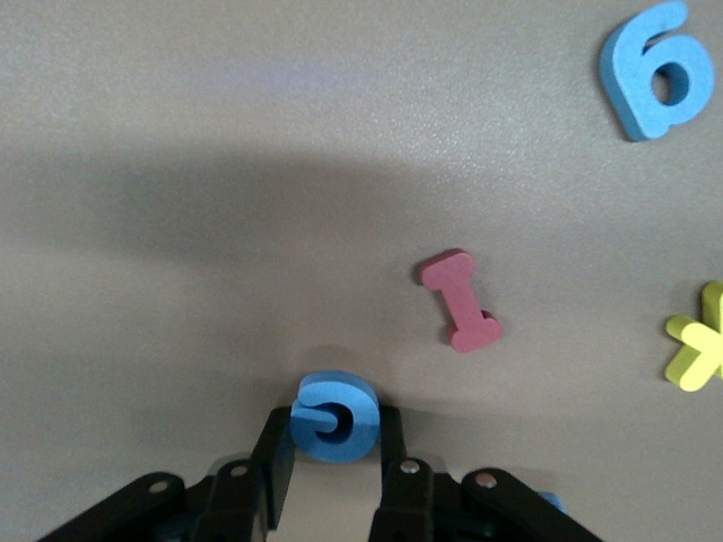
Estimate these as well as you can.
More than 10 centimetres between the camera and the spot at pixel (x=541, y=439)? Return a boolean. -> True
How far is the blue letter at (x=339, y=396) from me, looking through this camera (cm)? Roughly is fine. -> 14 centimetres
